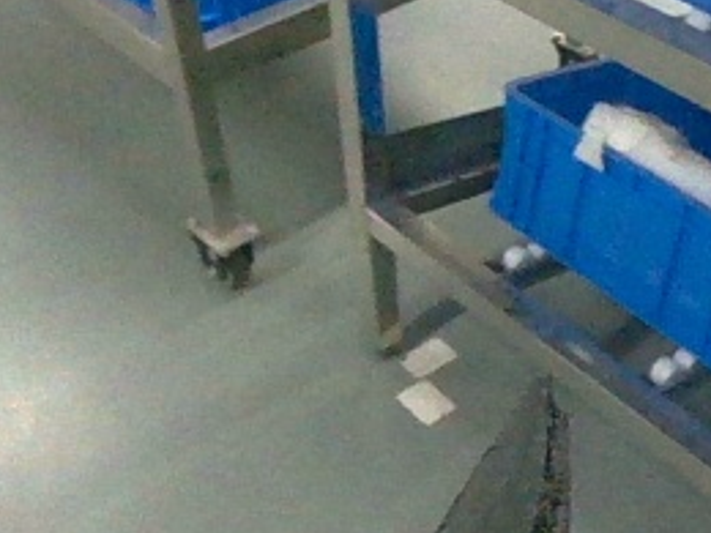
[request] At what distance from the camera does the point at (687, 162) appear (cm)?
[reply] approx. 107 centimeters
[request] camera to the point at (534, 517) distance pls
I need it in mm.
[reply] approx. 80 millimeters
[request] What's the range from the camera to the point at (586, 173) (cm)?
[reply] approx. 115 centimeters
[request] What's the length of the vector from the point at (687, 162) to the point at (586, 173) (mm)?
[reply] approx. 118 millimeters
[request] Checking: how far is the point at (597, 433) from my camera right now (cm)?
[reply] approx. 138 centimeters
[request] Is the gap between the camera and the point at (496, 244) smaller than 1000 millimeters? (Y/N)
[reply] N
